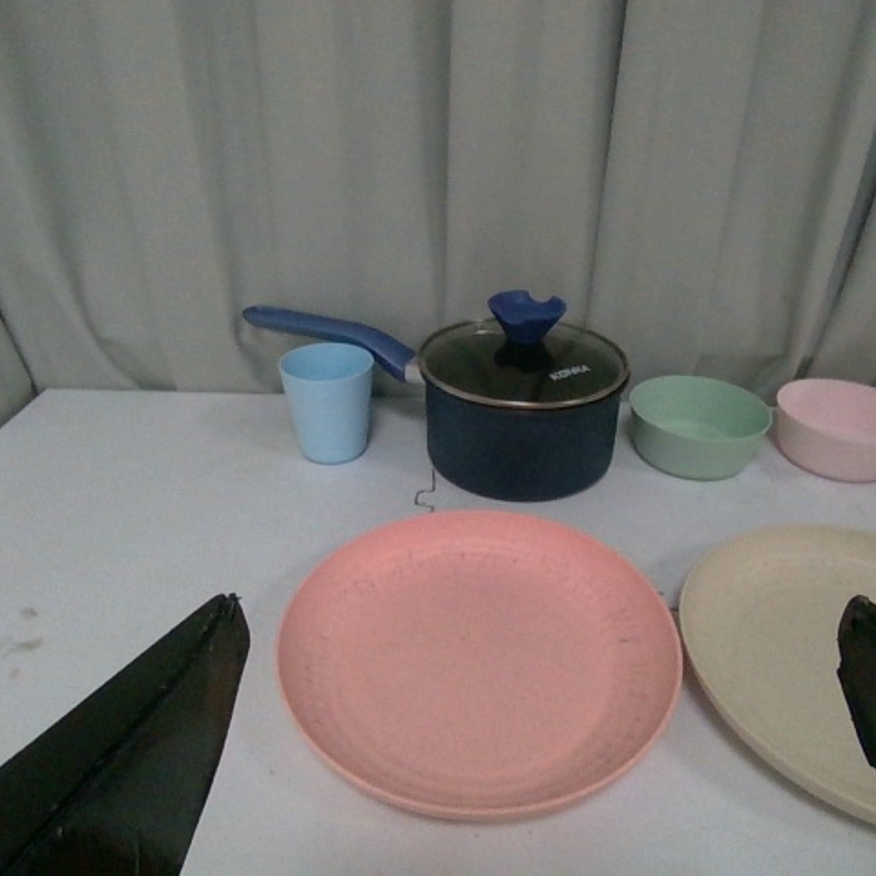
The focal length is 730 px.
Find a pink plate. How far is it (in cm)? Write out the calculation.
Pixel: (479, 659)
Endpoints: (278, 666), (681, 666)
Size in pixels = 681 - 278 = 403 px
Physical size ≈ 21.9 cm
Distance = focal length * physical size / size in pixels = 730 * 21.9 / 403 = 39.7 cm
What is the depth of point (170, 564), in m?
0.508
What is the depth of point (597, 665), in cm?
43.0
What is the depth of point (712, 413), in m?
0.661
